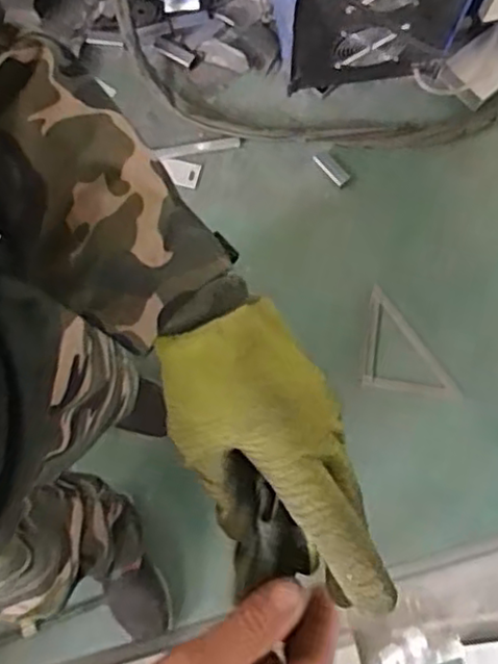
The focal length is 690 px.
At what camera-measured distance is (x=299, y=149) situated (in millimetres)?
1398

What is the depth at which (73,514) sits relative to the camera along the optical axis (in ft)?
3.514

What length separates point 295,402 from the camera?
36.3 centimetres

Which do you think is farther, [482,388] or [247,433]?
[482,388]

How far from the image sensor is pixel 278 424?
0.349 metres

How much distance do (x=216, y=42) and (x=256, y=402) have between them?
1237 mm

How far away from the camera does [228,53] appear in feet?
4.599

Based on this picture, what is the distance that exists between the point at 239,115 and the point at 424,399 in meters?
0.687

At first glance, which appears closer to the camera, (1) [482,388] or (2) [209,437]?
(2) [209,437]

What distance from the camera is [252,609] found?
375 millimetres

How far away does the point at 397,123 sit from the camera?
1.408m

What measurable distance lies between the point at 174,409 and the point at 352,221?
43.33 inches

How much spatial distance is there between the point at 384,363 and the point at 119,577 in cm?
60.8

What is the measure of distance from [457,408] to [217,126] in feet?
2.422

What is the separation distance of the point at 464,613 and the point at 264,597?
0.640m

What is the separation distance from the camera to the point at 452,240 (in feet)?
4.576

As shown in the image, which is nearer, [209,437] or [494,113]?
[209,437]

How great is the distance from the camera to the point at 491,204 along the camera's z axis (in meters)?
1.387

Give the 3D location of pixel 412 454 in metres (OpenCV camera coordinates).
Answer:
(0.305, 0.214, 1.331)

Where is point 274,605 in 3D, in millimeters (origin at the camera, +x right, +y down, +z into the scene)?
(14, 132, 376)

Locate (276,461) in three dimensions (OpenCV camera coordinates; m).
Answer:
(0.014, 0.059, 0.351)
